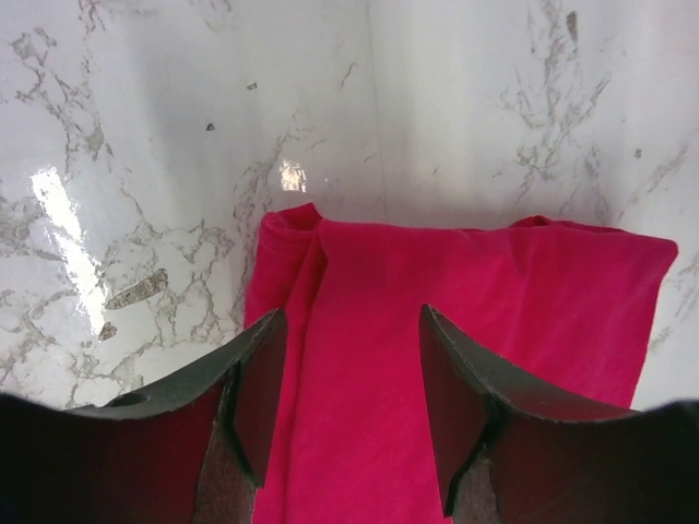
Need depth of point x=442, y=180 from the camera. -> around 21.1 cm
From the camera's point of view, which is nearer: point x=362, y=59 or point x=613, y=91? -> point x=362, y=59
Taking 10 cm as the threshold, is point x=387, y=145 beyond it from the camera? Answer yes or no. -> yes
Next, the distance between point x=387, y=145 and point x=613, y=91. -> around 14.2 cm
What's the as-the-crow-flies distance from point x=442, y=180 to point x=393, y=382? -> around 10.0 cm
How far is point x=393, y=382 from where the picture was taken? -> around 19.6 cm
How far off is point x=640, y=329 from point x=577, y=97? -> around 13.4 cm
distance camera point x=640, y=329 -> around 24.0 cm
